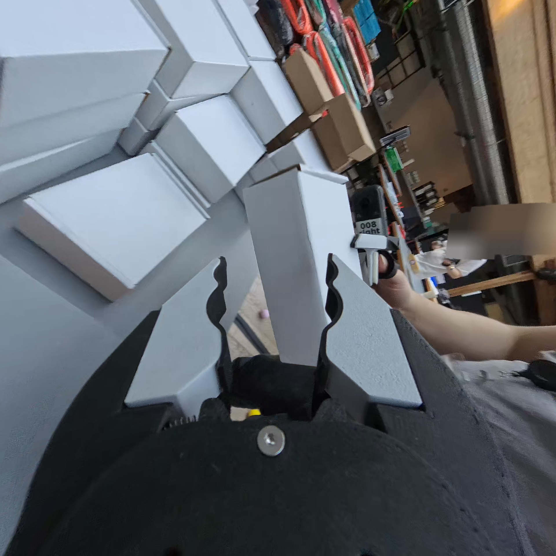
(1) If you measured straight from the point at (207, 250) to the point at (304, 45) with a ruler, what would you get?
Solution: 104.3cm
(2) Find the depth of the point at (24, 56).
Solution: 11.8cm
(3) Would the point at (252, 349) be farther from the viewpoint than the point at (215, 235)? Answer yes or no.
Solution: yes
